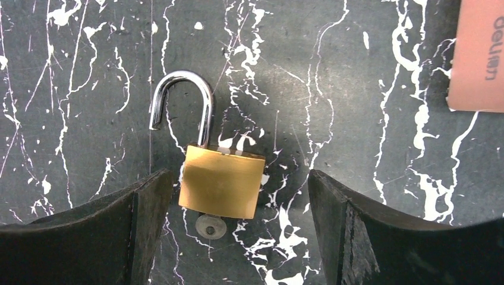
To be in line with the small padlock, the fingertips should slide 1 cm left.
